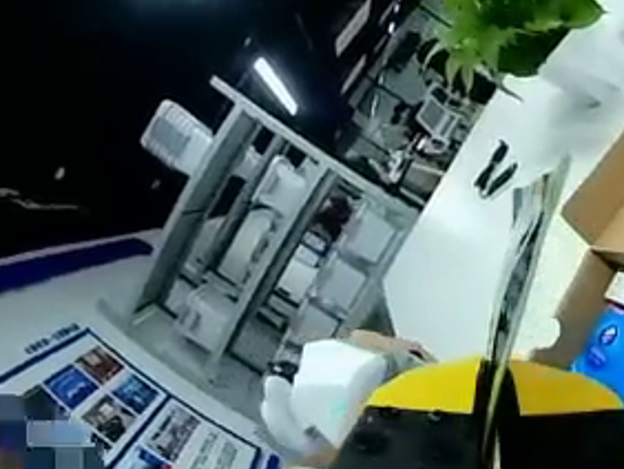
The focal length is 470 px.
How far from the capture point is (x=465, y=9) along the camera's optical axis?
0.63 meters

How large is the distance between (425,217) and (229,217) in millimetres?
2224

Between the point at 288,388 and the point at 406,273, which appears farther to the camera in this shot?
the point at 406,273

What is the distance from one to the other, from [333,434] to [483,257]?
63.2 centimetres

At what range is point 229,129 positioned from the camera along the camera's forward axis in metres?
2.39

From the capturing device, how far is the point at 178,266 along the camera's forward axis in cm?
290.9

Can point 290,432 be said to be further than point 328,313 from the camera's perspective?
No

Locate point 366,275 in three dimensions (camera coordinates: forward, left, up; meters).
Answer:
(2.502, -0.286, -0.219)

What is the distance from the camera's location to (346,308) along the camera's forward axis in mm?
2535

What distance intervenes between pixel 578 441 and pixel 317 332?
256.7 cm

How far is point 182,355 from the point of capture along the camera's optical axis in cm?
257.8

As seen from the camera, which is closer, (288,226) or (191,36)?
(288,226)

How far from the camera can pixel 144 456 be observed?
1.67 metres

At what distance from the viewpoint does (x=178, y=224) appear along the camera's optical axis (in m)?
2.51

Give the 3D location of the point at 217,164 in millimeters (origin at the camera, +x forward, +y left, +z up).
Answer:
(2562, 537, 361)

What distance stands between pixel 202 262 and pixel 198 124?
4.648ft

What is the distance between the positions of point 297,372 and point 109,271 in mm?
2981

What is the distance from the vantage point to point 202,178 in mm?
2441

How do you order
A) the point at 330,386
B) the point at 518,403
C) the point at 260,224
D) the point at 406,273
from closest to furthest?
the point at 518,403
the point at 330,386
the point at 406,273
the point at 260,224

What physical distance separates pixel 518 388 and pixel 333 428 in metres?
0.23

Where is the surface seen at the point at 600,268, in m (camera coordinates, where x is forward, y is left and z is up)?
(0.308, -0.217, -0.034)

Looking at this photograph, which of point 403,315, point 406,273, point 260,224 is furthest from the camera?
point 260,224

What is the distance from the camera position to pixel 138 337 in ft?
8.14
